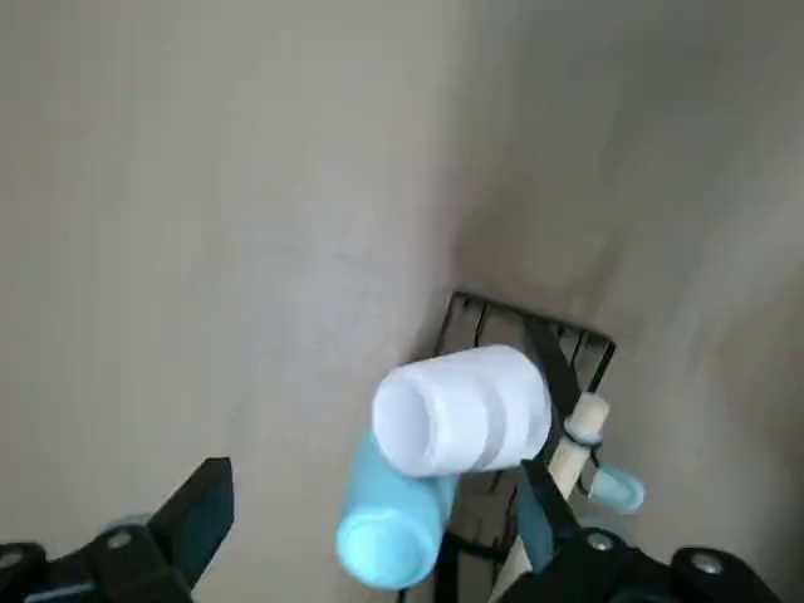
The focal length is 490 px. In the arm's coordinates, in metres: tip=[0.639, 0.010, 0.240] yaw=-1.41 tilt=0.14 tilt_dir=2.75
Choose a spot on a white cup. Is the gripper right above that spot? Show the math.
White cup: at (465, 411)
Going straight down, the gripper lands at: (421, 299)
Gap right in the picture ≈ 0.031 m
Gap up in the picture ≈ -0.025 m
Picture right, in the arm's axes = (cos(yaw), sin(yaw)) = (cos(-1.41), sin(-1.41)) = (0.160, -0.987)
Picture up, in the arm's axes = (-sin(yaw), cos(yaw)) = (0.987, 0.160)
Move = gap right × picture right + gap up × picture up = 0.031 × (0.160, -0.987) + (-0.025) × (0.987, 0.160) = (-0.020, -0.035) m
New position = tip + move = (0.639, 0.010) + (-0.020, -0.035) = (0.619, -0.025) m
Length of the move = √((-0.020)² + (-0.035)²) = 0.040 m
Lined up (within 0.02 m)? 0.040 ≥ 0.02, so no
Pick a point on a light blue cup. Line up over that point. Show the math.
Light blue cup: at (395, 518)
Going straight down, the gripper lands at: (421, 299)
Gap right in the picture ≈ -0.004 m
Gap up in the picture ≈ -0.081 m
Picture right, in the arm's axes = (cos(yaw), sin(yaw)) = (cos(-1.41), sin(-1.41)) = (0.160, -0.987)
Picture up, in the arm's axes = (-sin(yaw), cos(yaw)) = (0.987, 0.160)
Move = gap right × picture right + gap up × picture up = -0.004 × (0.160, -0.987) + (-0.081) × (0.987, 0.160) = (-0.081, -0.009) m
New position = tip + move = (0.639, 0.010) + (-0.081, -0.009) = (0.558, 0.001) m
Length of the move = √((-0.081)² + (-0.009)²) = 0.081 m
Lined up to begin with (within 0.02 m)? 0.081 ≥ 0.02, so no
